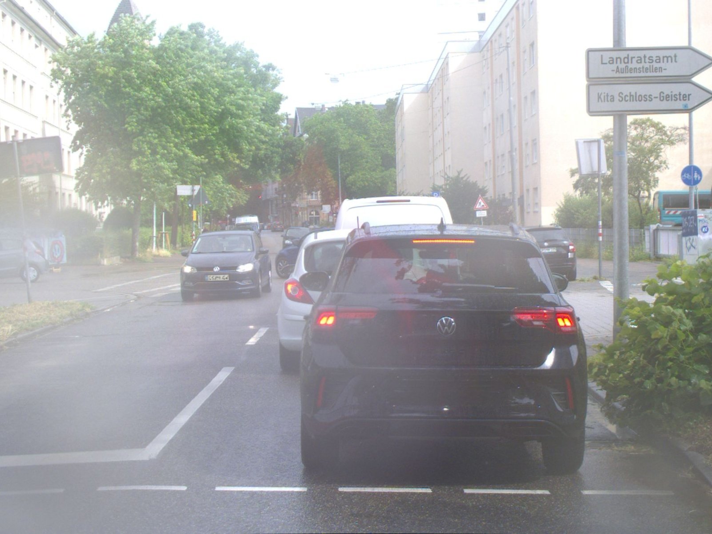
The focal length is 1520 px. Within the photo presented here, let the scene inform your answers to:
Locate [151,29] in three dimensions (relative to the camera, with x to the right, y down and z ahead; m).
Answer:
(-8.89, -10.25, 66.28)

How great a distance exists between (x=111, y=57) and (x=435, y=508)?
59.5 metres

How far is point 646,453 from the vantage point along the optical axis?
415 inches

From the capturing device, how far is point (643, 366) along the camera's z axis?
11.1 metres

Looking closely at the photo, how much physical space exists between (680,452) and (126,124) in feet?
189

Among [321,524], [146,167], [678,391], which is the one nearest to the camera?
[321,524]

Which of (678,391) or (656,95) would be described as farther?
(656,95)

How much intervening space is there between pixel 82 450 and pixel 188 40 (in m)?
56.3

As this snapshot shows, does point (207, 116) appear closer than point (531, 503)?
No

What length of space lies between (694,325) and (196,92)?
55.5m

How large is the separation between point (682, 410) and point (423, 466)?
2577mm

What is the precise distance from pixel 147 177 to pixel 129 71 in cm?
453

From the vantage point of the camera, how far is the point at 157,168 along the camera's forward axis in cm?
6472

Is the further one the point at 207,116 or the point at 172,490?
the point at 207,116

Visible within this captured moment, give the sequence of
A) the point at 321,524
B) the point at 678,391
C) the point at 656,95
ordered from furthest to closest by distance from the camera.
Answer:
the point at 656,95 > the point at 678,391 > the point at 321,524

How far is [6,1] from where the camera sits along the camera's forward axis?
256ft

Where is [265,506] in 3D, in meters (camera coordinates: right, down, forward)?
(-0.52, 1.38, 8.88)

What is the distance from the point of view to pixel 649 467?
1079 centimetres

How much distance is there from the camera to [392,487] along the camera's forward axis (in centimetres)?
897

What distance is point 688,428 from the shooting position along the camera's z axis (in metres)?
10.5

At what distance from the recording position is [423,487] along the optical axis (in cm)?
899

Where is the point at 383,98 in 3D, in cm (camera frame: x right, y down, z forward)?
(31, -186, 1695)

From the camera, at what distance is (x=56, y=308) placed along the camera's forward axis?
27.7 meters
